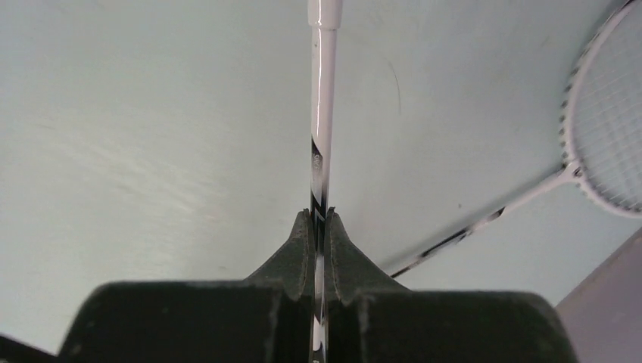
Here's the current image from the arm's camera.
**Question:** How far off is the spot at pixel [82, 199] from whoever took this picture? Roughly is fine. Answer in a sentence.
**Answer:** From the lens, the spot at pixel [82, 199] is about 0.26 meters away.

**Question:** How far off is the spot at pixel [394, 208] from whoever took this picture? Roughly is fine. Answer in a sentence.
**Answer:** From the lens, the spot at pixel [394, 208] is about 0.26 meters away.

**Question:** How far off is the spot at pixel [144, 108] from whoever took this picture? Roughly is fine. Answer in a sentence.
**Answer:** From the lens, the spot at pixel [144, 108] is about 0.24 meters away.

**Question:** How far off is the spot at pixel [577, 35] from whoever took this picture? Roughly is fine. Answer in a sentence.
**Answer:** From the lens, the spot at pixel [577, 35] is about 0.22 meters away.

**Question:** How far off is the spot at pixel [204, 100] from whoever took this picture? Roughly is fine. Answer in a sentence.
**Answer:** From the lens, the spot at pixel [204, 100] is about 0.23 meters away.

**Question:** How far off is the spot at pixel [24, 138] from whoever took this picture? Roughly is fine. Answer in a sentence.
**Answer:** From the lens, the spot at pixel [24, 138] is about 0.24 meters away.

